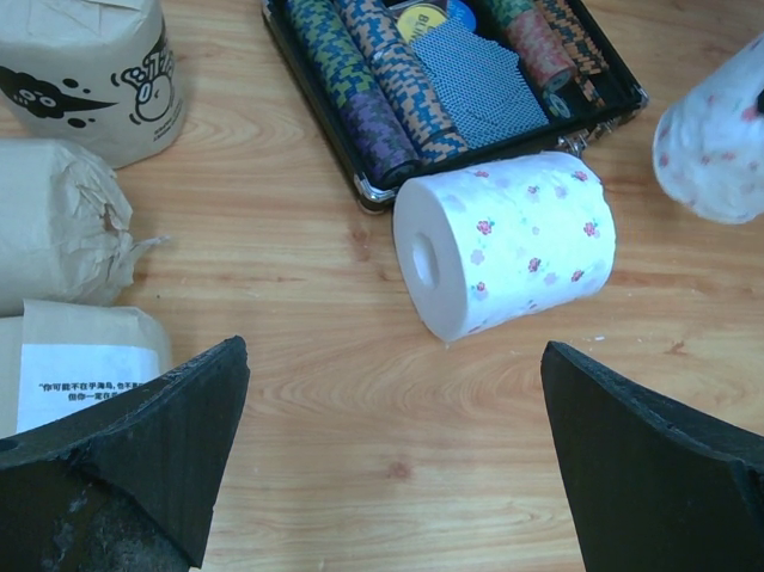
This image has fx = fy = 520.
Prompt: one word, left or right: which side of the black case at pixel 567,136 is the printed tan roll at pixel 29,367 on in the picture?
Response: left

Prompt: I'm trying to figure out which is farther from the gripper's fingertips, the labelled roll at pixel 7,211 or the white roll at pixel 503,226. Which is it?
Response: the labelled roll

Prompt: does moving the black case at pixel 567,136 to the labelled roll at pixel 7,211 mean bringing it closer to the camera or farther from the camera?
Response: closer

